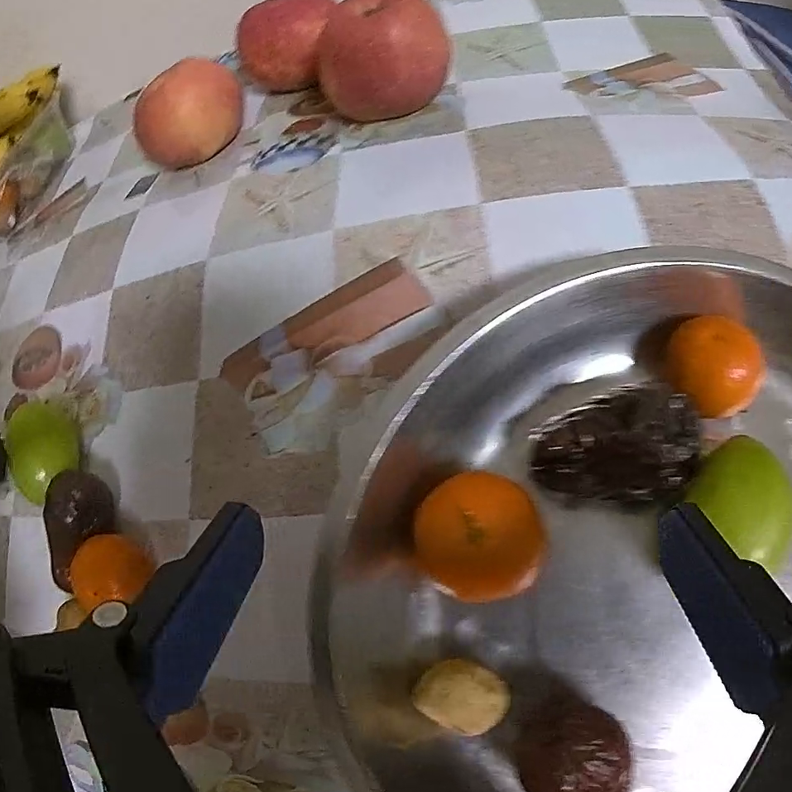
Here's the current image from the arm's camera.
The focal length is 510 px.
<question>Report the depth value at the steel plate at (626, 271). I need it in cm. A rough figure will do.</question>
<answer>It's about 16 centimetres away.</answer>
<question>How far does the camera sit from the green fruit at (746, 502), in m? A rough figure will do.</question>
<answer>0.12 metres.</answer>
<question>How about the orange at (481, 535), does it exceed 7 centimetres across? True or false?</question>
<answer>False</answer>
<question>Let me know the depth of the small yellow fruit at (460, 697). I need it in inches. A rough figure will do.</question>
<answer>It's about 5 inches away.</answer>
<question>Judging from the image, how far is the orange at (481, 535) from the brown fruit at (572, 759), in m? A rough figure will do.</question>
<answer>Close to 0.07 metres.</answer>
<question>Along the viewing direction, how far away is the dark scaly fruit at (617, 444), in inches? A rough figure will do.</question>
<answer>Estimated at 6 inches.</answer>
